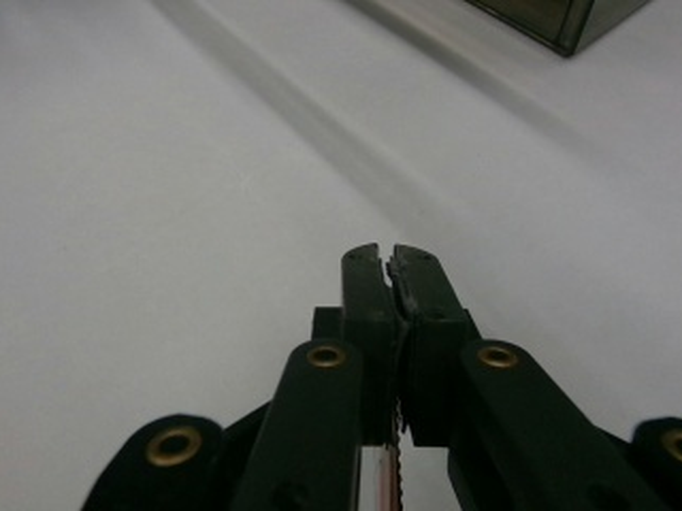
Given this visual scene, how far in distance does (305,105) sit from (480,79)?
7.6 centimetres

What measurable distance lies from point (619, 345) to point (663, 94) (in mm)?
111

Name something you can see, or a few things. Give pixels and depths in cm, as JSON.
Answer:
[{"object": "box", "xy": [561, 22], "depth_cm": 18.8}]

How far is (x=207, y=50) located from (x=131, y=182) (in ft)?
0.267

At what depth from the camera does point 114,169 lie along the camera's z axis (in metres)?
0.195

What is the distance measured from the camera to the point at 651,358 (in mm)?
135

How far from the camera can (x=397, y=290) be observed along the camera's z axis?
9.1 cm

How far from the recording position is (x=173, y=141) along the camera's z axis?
0.199 m

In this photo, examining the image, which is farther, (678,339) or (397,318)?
(678,339)

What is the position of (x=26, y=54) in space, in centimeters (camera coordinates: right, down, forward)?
(-16.4, -10.5, 24.1)

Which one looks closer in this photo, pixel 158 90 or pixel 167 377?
pixel 167 377

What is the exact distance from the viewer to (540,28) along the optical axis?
0.198 meters

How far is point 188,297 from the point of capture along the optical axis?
0.162m

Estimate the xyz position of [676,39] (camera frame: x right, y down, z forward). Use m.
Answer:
(0.144, -0.093, 0.195)

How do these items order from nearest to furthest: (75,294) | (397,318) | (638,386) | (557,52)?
(397,318) < (638,386) < (75,294) < (557,52)

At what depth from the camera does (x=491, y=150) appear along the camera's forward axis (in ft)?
0.584

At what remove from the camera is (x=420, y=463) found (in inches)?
4.64

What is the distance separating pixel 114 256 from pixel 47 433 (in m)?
0.063
